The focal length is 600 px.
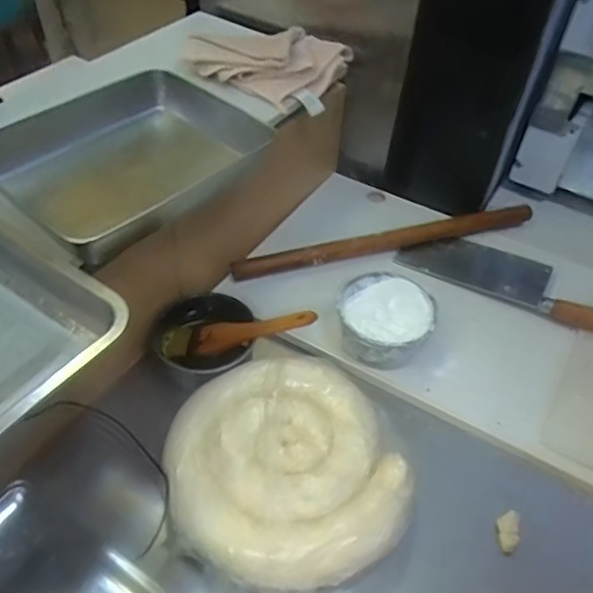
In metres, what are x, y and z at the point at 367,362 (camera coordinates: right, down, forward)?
(0.096, 0.090, 0.812)

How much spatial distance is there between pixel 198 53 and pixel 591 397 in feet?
2.491

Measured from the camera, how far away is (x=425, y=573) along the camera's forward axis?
675mm

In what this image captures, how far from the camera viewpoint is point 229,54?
930 mm

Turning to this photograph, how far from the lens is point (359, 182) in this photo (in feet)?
3.722

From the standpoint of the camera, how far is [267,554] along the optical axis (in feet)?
2.012

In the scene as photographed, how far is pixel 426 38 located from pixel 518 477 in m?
0.862

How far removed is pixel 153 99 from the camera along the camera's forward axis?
83.9cm

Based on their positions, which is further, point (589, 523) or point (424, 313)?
point (424, 313)

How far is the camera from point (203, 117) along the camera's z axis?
0.826 meters

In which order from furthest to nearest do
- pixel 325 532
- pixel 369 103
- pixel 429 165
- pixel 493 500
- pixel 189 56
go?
pixel 429 165, pixel 369 103, pixel 189 56, pixel 493 500, pixel 325 532

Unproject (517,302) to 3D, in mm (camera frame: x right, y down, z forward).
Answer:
(332, 9, 899)

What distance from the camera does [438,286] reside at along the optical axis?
925 mm

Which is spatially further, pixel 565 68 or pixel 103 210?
pixel 565 68

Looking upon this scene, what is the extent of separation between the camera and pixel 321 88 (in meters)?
0.967

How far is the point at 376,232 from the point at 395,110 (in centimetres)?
23.9

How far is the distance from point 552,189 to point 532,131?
11.9 centimetres

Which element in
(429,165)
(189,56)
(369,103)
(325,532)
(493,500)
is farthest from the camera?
(429,165)

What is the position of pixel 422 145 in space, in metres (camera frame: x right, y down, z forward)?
(0.245, -0.294, 1.161)

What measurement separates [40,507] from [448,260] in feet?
2.256

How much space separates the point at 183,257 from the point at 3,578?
454mm

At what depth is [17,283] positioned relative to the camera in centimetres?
61.1
